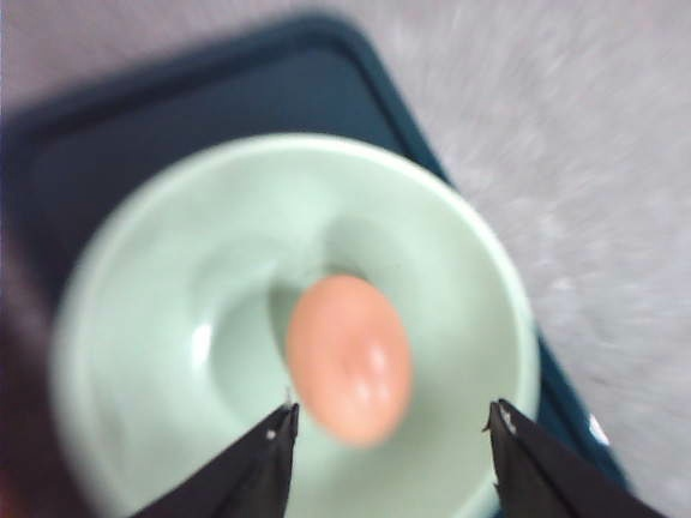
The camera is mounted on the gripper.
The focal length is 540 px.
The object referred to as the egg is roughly 6 centimetres long.
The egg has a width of 4 centimetres.
